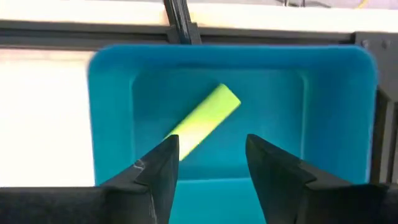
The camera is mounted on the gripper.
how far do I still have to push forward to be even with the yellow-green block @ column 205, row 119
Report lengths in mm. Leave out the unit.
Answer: 74
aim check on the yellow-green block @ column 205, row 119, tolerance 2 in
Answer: Yep
